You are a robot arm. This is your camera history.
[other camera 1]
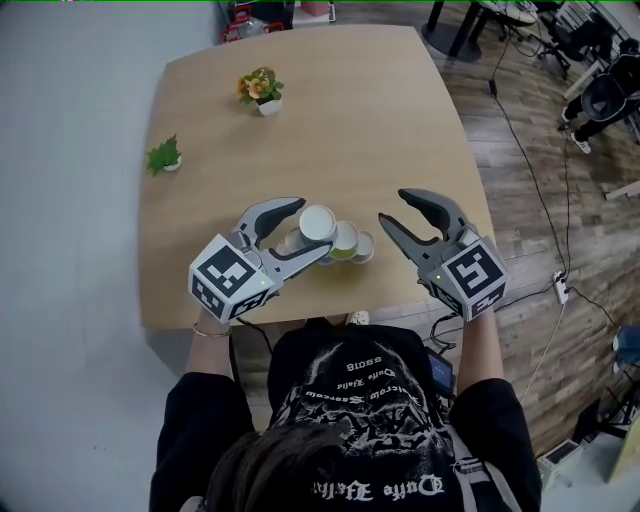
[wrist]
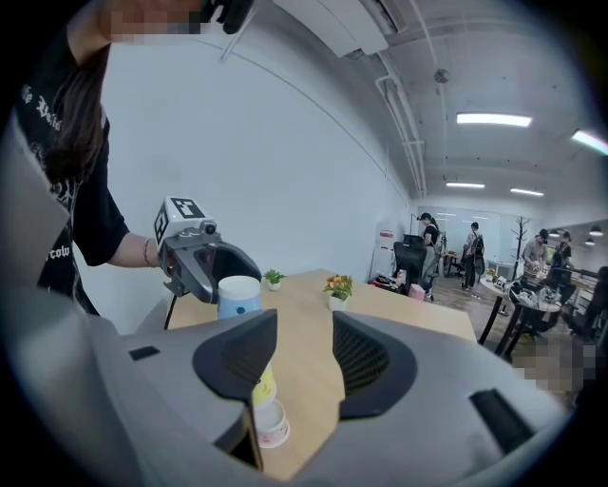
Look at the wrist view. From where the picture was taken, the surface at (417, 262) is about 1.58 m away.
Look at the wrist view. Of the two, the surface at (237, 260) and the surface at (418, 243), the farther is the surface at (418, 243).
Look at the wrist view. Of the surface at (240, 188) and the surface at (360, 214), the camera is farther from the surface at (360, 214).
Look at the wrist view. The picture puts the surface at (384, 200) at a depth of 2.32 m.
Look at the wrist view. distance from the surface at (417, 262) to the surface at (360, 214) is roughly 1.01 m
